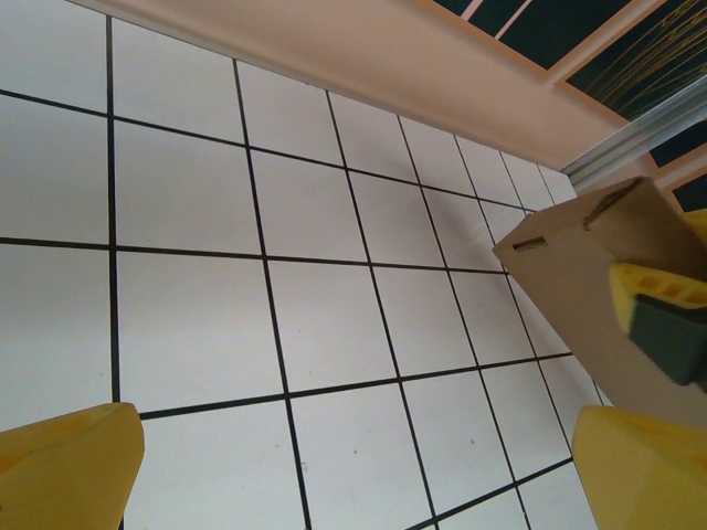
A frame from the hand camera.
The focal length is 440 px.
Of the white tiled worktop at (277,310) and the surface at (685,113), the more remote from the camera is the surface at (685,113).
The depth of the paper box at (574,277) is 28 cm.
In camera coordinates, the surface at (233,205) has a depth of 32 cm.
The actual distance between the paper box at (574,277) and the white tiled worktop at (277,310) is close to 20 cm.
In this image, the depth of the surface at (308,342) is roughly 31 cm.
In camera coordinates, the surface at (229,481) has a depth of 24 cm.
